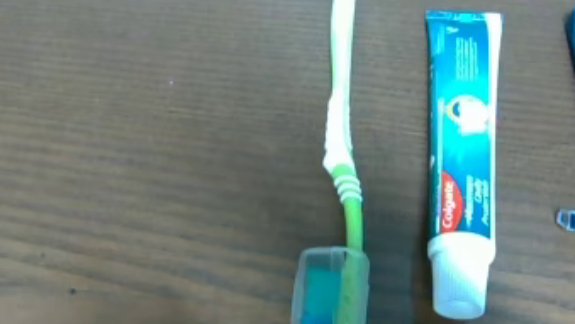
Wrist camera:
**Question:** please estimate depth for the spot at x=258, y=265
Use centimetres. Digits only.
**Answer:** 19.4

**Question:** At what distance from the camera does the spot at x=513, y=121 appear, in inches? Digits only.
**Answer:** 8.9

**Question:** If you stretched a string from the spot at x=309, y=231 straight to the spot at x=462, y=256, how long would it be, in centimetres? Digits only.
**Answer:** 5.5

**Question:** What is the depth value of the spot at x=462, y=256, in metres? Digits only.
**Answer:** 0.175

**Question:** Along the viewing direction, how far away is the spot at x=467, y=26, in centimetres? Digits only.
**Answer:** 24.2

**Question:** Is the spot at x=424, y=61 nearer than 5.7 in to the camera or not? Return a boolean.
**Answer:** false

